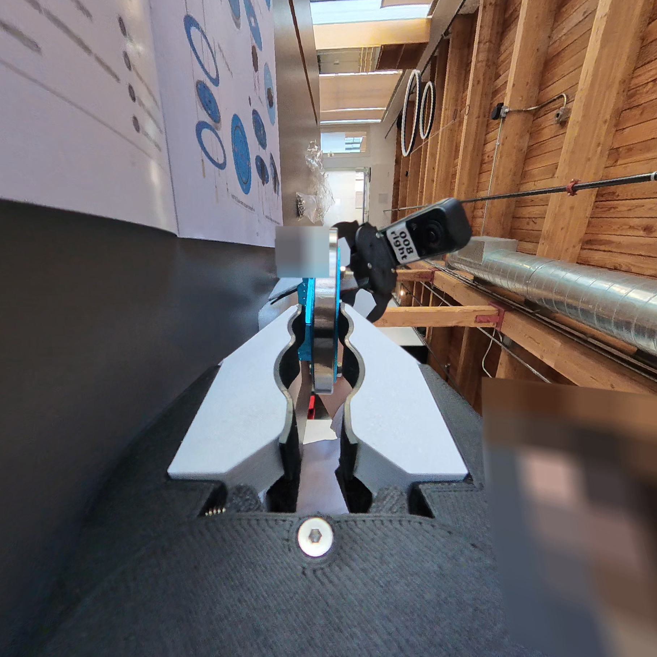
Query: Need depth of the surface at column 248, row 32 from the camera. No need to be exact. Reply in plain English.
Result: The camera sees the surface at column 248, row 32 at a depth of 19 centimeters.
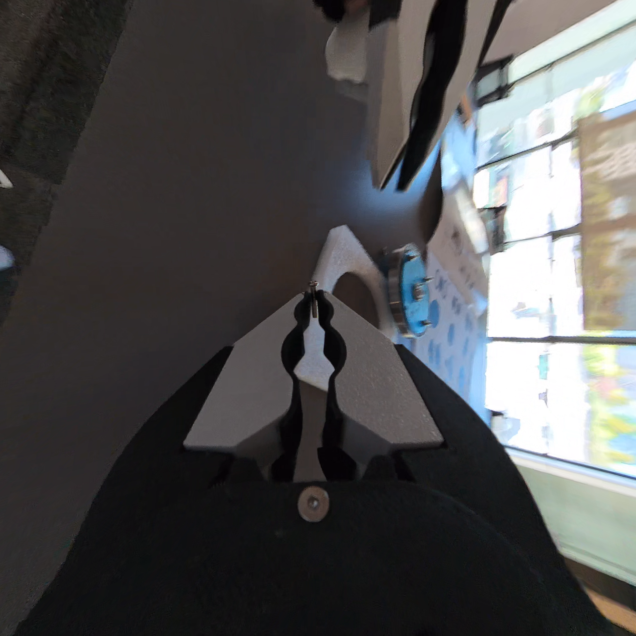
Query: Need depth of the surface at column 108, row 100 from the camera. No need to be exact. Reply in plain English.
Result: The camera sees the surface at column 108, row 100 at a depth of 11 centimeters.
